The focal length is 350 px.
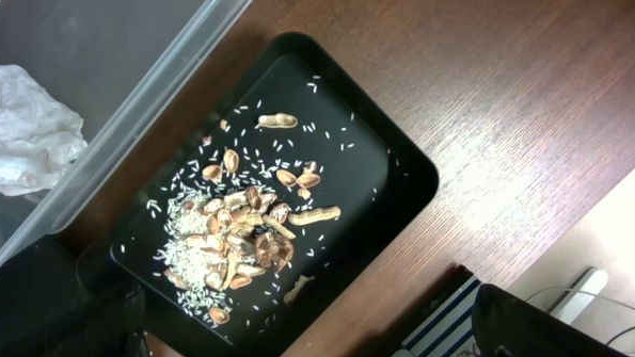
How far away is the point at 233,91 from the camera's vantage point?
0.960 feet

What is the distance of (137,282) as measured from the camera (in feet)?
1.045

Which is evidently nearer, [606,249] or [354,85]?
[354,85]

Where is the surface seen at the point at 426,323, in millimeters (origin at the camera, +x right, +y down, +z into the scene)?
(111, 148, 358)

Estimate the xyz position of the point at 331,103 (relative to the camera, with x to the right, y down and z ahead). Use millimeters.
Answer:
(12, -68, 314)

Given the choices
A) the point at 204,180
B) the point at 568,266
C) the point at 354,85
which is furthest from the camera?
the point at 568,266

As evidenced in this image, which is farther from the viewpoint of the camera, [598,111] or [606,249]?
[606,249]

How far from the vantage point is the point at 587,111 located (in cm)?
35.5

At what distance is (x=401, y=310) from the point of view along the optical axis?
36.9 centimetres

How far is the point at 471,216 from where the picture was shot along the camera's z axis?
359 millimetres

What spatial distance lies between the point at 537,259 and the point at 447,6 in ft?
0.912

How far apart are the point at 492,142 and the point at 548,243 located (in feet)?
0.433

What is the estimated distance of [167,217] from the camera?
0.311 meters

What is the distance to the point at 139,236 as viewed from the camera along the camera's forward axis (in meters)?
0.311

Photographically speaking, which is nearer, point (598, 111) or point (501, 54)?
point (501, 54)

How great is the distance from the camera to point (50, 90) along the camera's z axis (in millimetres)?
277

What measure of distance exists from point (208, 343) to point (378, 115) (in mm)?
271

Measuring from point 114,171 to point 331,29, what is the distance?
0.751ft

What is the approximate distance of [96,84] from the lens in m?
0.282

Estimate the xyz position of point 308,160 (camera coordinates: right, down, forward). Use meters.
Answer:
(-0.008, -0.017, 0.321)

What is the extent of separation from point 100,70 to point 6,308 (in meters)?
0.232

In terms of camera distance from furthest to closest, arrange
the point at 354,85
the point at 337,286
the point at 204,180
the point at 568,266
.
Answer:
the point at 568,266 → the point at 337,286 → the point at 204,180 → the point at 354,85

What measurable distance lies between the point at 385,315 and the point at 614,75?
335mm
